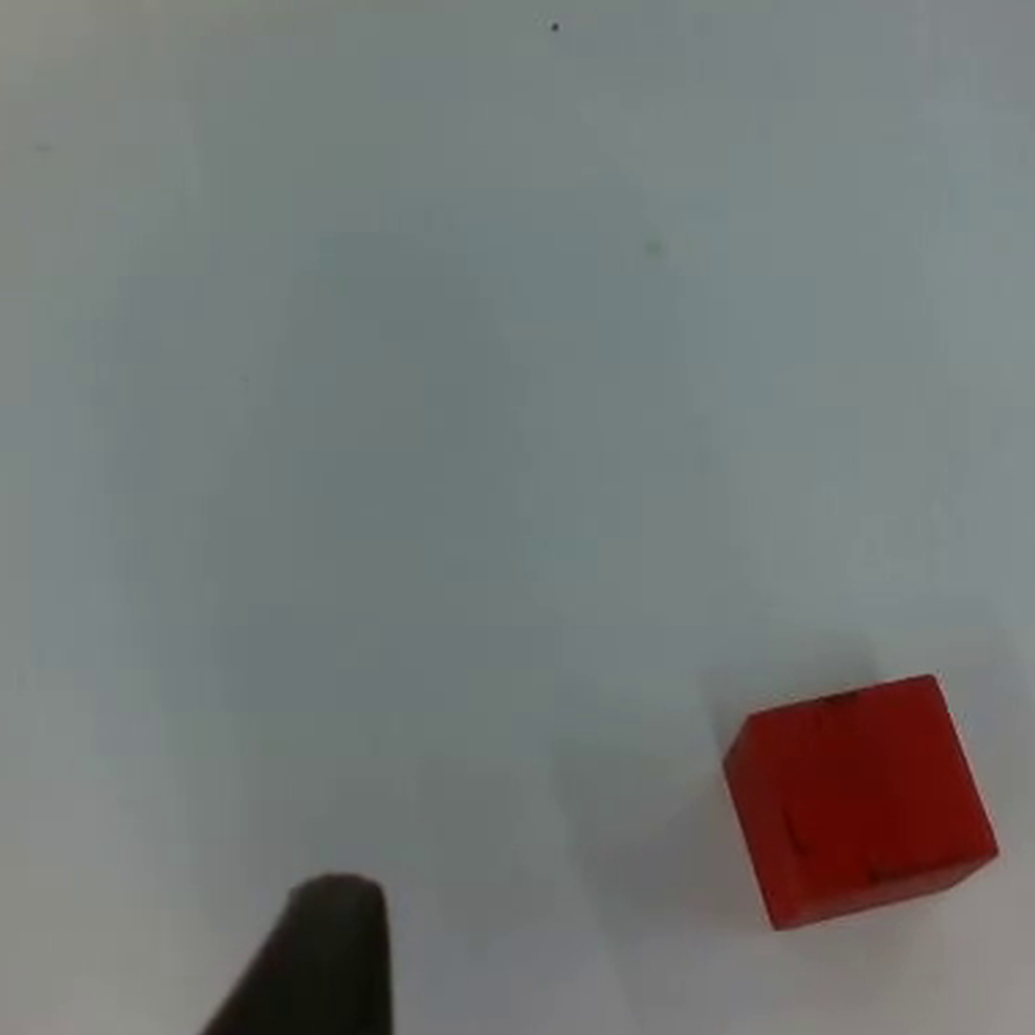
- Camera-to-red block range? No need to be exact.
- 16 inches
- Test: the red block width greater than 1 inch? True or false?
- true
